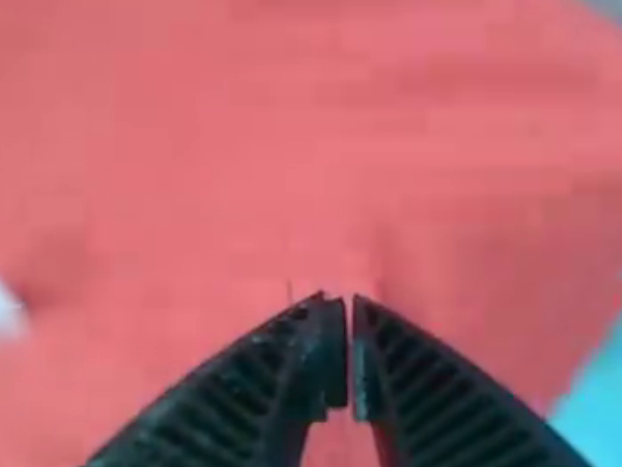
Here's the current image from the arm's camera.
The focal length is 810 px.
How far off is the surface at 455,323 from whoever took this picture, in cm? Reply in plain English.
16.6 cm.
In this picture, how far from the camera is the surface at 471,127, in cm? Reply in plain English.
That's 15.8 cm.
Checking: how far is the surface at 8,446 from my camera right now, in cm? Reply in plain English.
18.7 cm or so.
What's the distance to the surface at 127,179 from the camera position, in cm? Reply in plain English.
Estimated at 16.7 cm.
